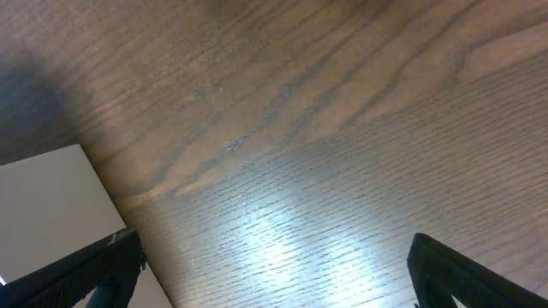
Input: whats closer to the camera the spot at 318,281 or the spot at 421,122
Output: The spot at 421,122 is nearer.
Input: what is distance of the spot at 426,165 to the camera
Output: Approximately 19.4 cm.
Input: Has the spot at 82,100 got more than 40 cm of space between it and the camera? Reply YES or NO.
Output: NO.
Input: What depth would a depth sensor at the camera report for the spot at 515,242?
Output: That's 20.0 cm.
